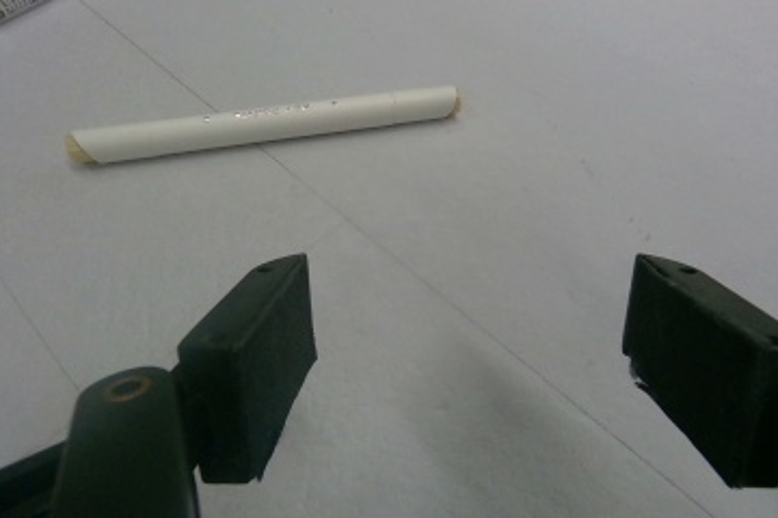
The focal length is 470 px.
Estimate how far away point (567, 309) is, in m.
0.15
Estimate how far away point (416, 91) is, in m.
0.19
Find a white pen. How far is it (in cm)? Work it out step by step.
Location: (109, 145)
Endpoints: (68, 149), (459, 101)
Size in pixels = sqrt((459 - 68)**2 + (149 - 101)**2) = 394 px
Physical size ~ 14.6 cm
Distance from the camera = focal length * physical size / size in pixels = 470 * 14.6 / 394 = 17.4 cm
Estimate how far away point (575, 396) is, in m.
0.14
